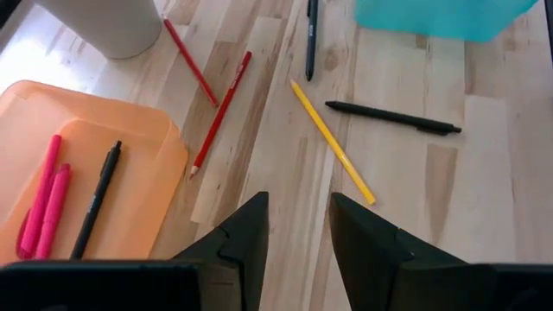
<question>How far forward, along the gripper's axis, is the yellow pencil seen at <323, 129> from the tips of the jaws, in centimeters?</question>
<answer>approximately 20.4cm</answer>
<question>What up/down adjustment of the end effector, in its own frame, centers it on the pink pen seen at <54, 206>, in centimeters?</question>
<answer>down 9.2cm</answer>
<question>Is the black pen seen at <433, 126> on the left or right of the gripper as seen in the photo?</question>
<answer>right</answer>
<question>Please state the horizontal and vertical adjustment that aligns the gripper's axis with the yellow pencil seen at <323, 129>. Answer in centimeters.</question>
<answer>right 3.9cm and down 2.0cm</answer>
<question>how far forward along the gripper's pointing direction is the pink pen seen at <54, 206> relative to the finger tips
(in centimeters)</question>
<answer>approximately 15.8cm</answer>
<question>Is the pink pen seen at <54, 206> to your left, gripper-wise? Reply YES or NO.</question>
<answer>YES</answer>
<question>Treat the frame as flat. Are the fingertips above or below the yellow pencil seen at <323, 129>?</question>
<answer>below</answer>
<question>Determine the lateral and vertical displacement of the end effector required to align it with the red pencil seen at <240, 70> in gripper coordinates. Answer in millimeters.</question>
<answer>left 57mm and up 39mm</answer>
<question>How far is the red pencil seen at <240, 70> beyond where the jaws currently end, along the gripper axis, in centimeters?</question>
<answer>approximately 26.1cm</answer>
